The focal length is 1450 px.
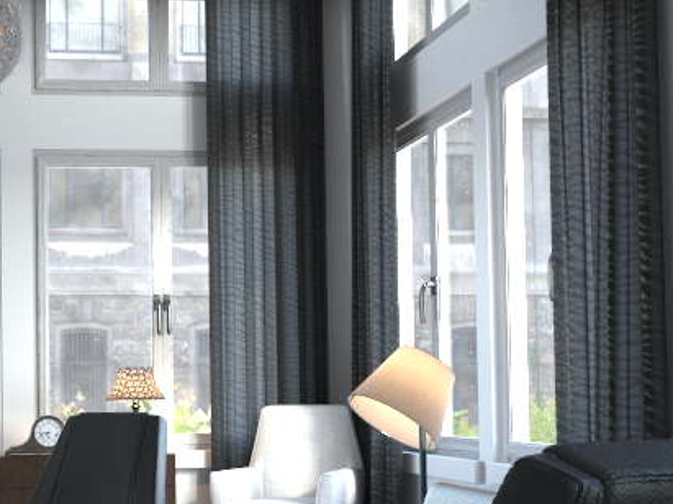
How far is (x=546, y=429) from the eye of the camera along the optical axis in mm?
5197

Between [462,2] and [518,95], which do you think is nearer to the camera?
[518,95]

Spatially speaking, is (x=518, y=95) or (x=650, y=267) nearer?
(x=650, y=267)

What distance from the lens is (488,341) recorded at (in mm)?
5586

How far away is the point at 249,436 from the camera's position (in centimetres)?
695

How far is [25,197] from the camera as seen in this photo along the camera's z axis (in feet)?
22.9

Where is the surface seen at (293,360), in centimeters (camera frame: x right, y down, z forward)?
(-21, 53, 706)

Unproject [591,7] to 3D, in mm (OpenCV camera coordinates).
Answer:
(748, -722, 4486)

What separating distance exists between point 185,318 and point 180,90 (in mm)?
1127

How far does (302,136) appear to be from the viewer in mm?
7206

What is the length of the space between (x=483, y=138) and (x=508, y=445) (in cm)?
117

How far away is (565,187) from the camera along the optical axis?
15.2 ft

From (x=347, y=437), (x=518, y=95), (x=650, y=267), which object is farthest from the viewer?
(x=347, y=437)

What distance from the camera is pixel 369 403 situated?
480 centimetres

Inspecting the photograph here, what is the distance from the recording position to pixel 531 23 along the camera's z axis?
17.1 ft

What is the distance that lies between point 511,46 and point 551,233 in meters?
0.72

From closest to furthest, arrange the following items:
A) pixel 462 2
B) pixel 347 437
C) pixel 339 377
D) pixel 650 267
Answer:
pixel 650 267 < pixel 462 2 < pixel 347 437 < pixel 339 377

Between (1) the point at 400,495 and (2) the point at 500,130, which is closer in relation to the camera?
(2) the point at 500,130

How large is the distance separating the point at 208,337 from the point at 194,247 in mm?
452

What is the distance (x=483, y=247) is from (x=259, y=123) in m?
1.90

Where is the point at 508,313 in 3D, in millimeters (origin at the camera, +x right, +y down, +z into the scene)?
(630, 230, 5494)

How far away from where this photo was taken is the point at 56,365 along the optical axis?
6.94 m

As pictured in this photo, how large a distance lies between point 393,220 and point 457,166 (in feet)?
1.53
